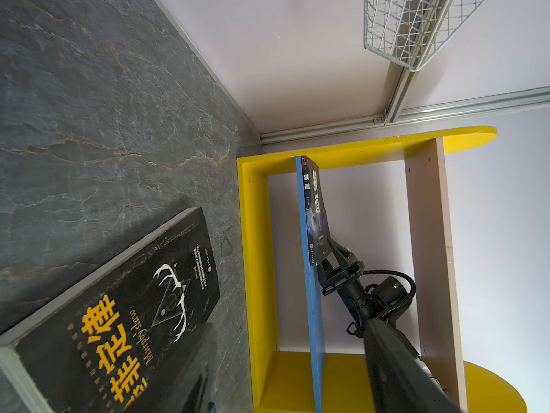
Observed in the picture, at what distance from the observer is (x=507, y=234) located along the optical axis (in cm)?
58.6

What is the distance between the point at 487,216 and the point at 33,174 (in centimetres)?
86.2

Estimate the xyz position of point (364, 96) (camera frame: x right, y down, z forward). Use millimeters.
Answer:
(234, -267, 590)

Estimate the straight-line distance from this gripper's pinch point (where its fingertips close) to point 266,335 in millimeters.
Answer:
548

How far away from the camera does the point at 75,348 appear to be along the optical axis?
0.172 metres

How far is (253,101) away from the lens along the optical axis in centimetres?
58.2

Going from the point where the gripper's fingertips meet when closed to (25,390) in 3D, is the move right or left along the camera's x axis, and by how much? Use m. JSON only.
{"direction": "left", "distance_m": 0.160}

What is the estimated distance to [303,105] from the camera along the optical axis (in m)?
0.608

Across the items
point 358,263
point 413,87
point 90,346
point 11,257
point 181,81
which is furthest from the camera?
point 413,87

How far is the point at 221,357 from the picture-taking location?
39.3cm

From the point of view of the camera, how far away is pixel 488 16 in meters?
0.366

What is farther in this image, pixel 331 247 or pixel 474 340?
pixel 474 340

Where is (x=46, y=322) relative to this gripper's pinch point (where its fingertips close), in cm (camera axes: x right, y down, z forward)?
(-14.9, 1.9, 6.2)

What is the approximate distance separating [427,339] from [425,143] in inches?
16.85

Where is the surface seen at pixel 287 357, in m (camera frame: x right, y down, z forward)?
(0.036, 0.393, 0.651)

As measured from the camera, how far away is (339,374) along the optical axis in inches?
22.20

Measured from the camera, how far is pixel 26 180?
16.8 centimetres

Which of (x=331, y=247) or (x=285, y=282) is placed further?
(x=285, y=282)

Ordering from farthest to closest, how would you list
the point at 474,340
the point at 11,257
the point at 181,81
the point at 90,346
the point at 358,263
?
1. the point at 474,340
2. the point at 358,263
3. the point at 181,81
4. the point at 90,346
5. the point at 11,257

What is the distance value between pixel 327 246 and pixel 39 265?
0.464 metres

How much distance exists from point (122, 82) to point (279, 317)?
0.654 m

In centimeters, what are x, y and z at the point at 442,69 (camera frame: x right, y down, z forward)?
(37.1, -28.2, 48.9)

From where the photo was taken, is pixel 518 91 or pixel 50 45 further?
pixel 518 91

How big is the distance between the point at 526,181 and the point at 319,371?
69.7 cm

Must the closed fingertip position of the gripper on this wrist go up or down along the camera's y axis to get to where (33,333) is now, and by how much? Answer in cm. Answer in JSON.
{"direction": "down", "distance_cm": 2.2}

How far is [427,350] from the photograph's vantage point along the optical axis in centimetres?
54.2

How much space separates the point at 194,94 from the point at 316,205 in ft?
1.018
